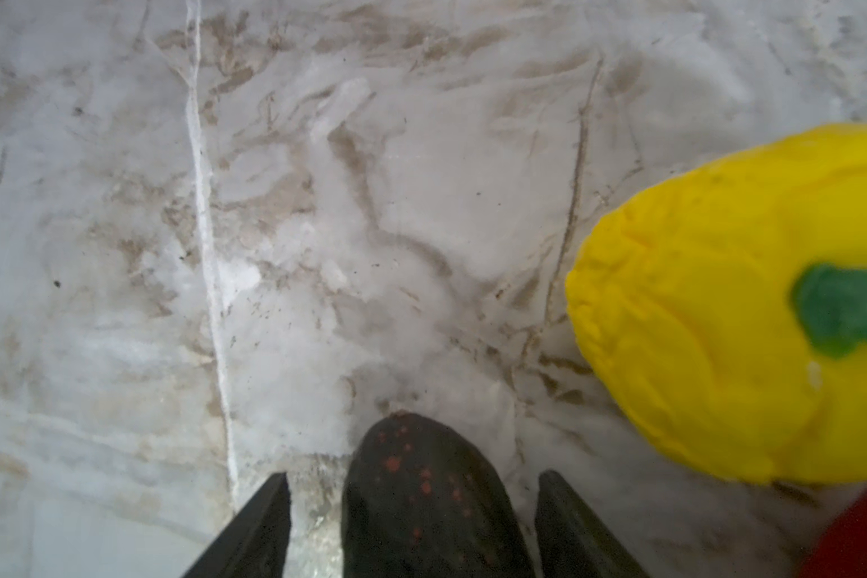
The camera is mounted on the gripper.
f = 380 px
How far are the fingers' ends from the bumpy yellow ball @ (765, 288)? 3.2 inches in a straight line.
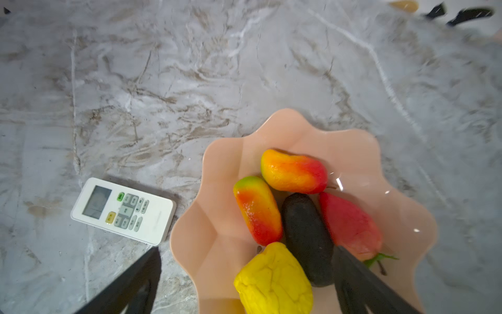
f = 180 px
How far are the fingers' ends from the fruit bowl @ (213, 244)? 4.8 inches in a straight line.
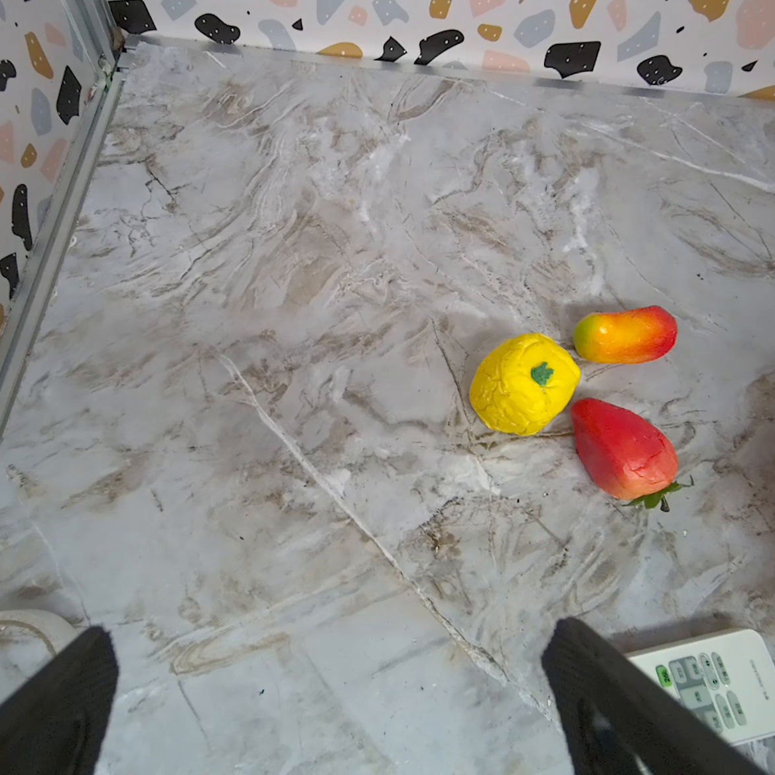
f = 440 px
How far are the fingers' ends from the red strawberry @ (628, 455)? 11.2 inches in a straight line.
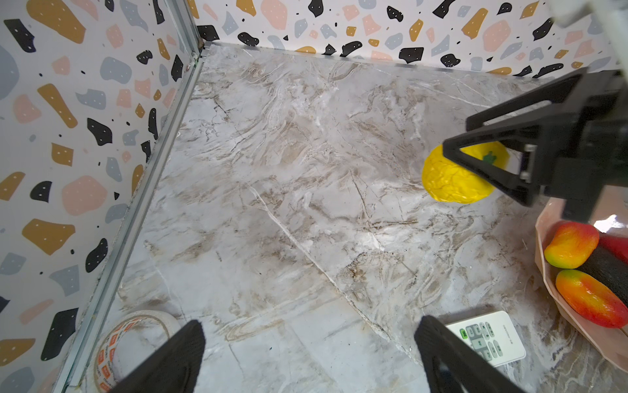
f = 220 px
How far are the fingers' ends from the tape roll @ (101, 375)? 12.2 inches in a straight line.
